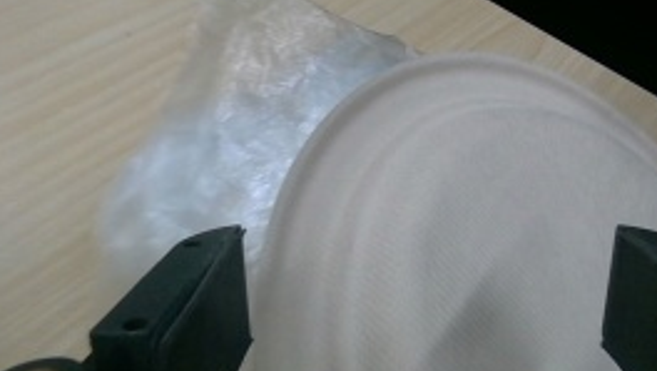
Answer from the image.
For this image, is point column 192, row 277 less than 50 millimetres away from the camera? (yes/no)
No.
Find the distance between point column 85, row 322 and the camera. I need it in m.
0.169
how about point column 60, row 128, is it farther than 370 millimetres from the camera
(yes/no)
No.
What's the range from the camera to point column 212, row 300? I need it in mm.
80
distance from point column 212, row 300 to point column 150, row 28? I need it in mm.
209
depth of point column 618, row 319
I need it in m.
0.081
